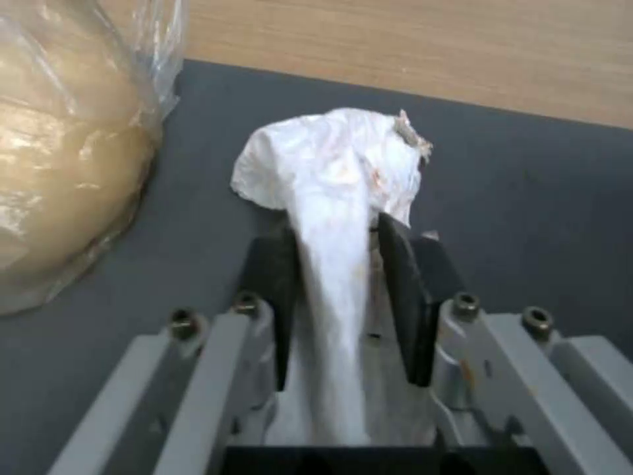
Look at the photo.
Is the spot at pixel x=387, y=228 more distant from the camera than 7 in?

no

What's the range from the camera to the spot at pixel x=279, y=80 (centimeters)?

19.4 cm.

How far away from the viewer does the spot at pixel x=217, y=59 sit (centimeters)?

The spot at pixel x=217, y=59 sits about 20.3 cm away.

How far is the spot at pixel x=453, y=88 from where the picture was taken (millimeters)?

The depth is 214 mm.

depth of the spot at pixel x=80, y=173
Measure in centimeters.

10.6 cm.

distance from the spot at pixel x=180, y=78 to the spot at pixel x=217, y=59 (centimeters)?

Roughly 2.9 cm in a straight line.

